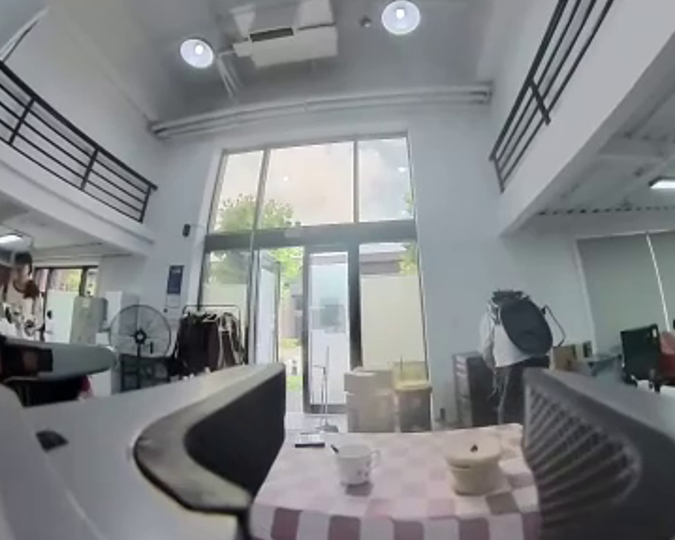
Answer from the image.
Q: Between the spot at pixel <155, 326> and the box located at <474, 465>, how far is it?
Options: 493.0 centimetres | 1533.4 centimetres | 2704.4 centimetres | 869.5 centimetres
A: 493.0 centimetres
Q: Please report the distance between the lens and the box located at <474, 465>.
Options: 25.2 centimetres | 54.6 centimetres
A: 54.6 centimetres
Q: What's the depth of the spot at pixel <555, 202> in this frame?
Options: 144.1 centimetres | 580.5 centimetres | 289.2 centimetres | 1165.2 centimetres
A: 289.2 centimetres
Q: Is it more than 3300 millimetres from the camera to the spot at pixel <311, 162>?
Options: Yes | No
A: Yes
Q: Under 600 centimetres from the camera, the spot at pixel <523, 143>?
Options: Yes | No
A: Yes
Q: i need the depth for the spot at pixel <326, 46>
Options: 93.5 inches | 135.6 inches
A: 135.6 inches
